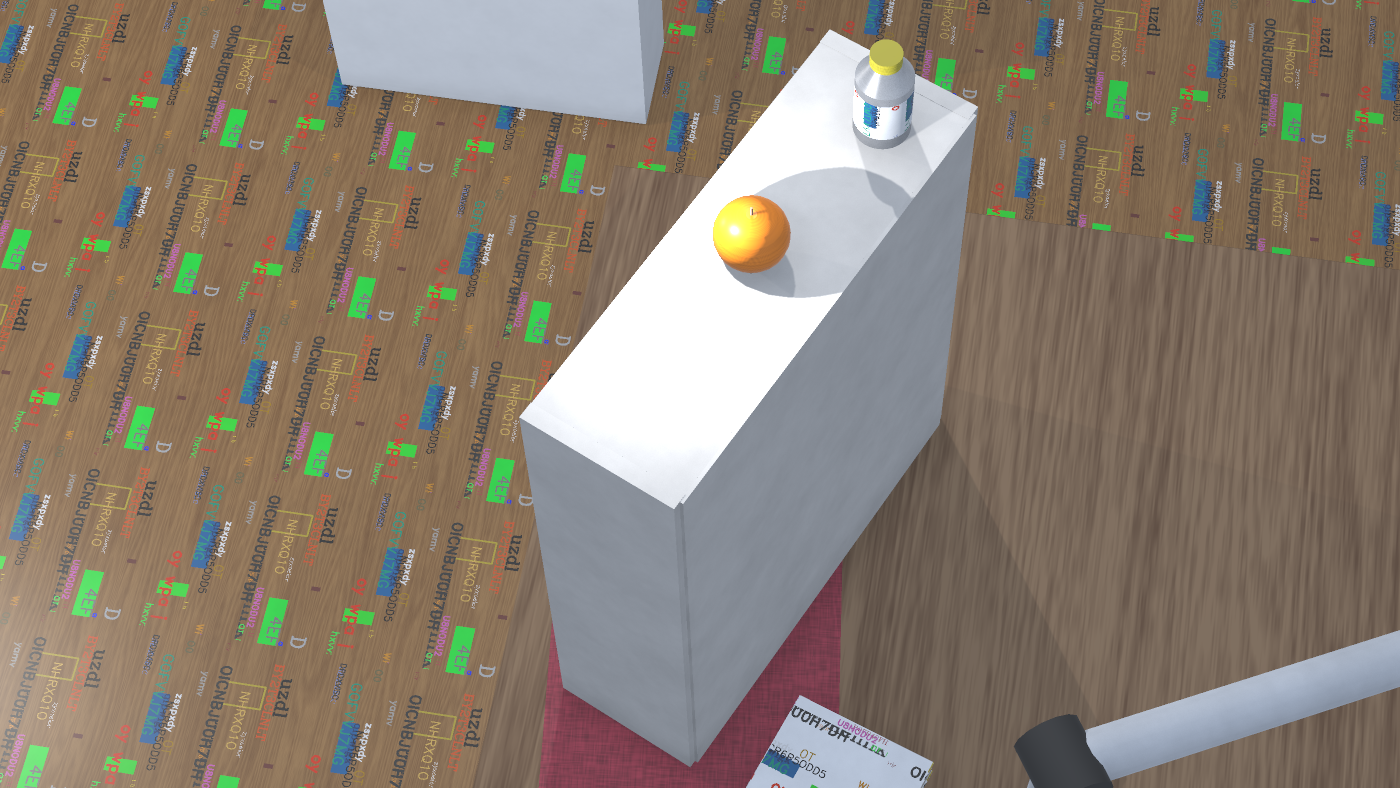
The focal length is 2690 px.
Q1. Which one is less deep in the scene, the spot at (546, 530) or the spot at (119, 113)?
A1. The spot at (546, 530).

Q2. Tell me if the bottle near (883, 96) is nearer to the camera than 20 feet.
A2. Yes.

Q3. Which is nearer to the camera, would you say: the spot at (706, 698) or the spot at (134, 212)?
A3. The spot at (706, 698).

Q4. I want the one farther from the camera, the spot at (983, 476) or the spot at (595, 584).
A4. The spot at (983, 476).

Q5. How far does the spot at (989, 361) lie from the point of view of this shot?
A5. 10.0 feet.

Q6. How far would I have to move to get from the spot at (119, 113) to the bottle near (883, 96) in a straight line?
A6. 6.9 feet.

